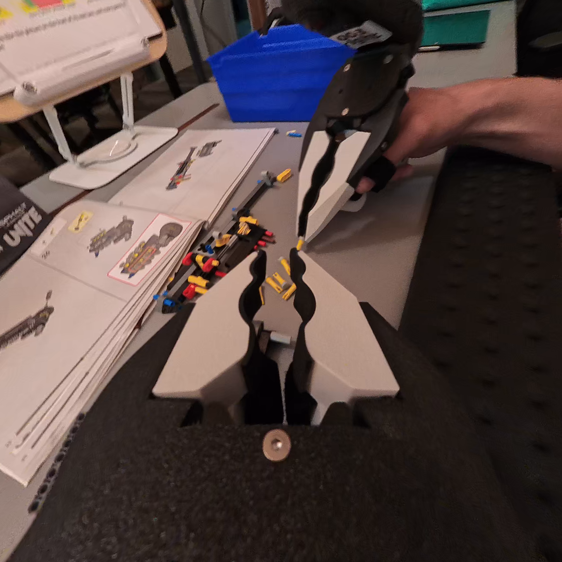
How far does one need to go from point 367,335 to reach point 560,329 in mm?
166

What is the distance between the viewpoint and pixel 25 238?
317mm

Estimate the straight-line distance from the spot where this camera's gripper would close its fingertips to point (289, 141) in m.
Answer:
0.335

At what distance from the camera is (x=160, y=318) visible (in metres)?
0.226

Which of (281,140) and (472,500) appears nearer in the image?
(472,500)

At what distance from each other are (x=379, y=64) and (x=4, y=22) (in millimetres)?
440

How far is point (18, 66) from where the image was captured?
28.9cm

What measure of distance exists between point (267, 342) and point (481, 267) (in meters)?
0.177

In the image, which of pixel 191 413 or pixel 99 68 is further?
pixel 99 68

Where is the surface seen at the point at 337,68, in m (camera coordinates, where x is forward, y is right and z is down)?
(0.358, 0.085, -0.323)

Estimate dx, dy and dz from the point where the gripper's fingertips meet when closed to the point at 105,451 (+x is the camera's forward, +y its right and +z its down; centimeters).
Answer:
(-10.1, -3.9, 5.2)

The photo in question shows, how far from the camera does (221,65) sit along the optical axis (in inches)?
16.03

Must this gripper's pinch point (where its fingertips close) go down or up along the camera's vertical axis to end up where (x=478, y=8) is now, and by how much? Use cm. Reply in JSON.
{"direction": "up", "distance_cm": 89.5}

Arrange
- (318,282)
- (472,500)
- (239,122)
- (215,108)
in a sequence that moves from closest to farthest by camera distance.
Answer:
1. (472,500)
2. (318,282)
3. (239,122)
4. (215,108)

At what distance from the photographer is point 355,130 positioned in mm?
217

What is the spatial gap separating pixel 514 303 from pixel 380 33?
215 mm

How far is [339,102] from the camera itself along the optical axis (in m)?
0.208

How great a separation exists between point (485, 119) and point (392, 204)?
104 millimetres

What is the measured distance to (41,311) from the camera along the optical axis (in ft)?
0.807

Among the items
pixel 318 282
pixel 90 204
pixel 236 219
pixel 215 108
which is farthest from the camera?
pixel 215 108

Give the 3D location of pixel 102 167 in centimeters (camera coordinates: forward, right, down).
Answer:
(44.2, -33.4, -21.3)

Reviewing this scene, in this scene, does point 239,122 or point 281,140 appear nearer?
point 281,140

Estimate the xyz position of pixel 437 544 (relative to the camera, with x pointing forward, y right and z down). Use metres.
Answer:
(0.038, 0.025, 0.042)

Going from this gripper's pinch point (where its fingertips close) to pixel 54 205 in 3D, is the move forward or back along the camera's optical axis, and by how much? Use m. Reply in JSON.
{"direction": "forward", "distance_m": 0.235}

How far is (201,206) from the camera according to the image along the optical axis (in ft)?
1.037

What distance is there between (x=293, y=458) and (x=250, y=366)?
2.9 centimetres

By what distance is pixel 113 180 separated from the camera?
41.0 cm
